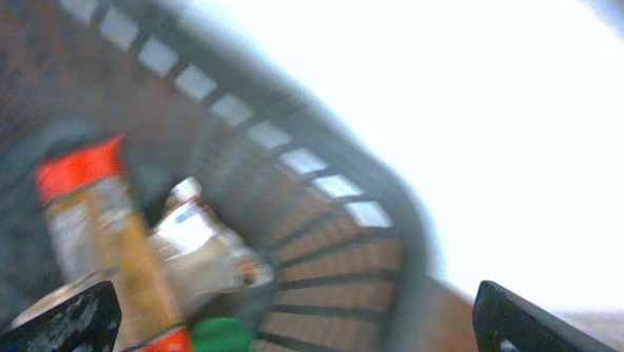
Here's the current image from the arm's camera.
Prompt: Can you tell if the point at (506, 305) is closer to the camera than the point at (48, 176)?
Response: yep

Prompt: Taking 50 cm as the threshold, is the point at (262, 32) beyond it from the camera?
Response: nope

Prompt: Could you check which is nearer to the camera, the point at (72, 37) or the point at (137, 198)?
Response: the point at (72, 37)

